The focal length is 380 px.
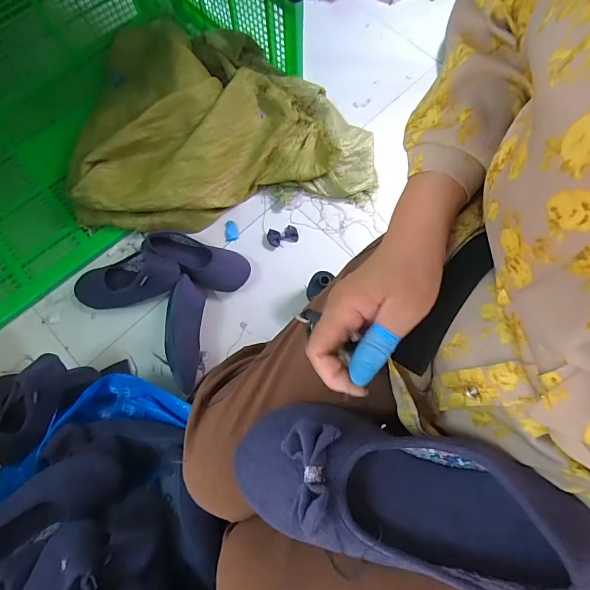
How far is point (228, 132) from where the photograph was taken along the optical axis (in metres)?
0.875

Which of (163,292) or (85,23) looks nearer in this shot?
(163,292)

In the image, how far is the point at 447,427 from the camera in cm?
31.9

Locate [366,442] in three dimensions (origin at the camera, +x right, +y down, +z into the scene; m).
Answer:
(0.052, 0.108, 0.278)

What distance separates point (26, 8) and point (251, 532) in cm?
124.5

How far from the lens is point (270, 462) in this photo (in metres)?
0.289

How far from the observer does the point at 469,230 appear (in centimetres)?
32.1

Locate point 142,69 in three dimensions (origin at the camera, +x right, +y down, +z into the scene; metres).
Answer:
(-0.383, -0.567, 0.960)

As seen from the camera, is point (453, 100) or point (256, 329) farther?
point (256, 329)

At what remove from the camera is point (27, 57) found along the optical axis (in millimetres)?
990

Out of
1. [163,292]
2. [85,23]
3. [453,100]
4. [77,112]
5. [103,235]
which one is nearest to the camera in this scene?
[453,100]

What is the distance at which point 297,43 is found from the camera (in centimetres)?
91.8

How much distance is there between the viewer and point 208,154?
858mm

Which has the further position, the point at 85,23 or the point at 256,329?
the point at 85,23

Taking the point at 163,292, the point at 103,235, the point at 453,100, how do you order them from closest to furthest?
the point at 453,100
the point at 163,292
the point at 103,235

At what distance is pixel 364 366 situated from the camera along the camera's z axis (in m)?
0.260

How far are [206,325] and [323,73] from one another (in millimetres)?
911

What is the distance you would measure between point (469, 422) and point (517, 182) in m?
0.186

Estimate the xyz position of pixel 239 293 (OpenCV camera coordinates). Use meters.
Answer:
(-0.128, -0.003, 0.871)

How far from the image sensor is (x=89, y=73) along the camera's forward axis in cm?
111.9

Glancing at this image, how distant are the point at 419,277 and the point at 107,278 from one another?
806 millimetres

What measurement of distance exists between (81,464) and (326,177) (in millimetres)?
767

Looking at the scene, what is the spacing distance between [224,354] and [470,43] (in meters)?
0.693
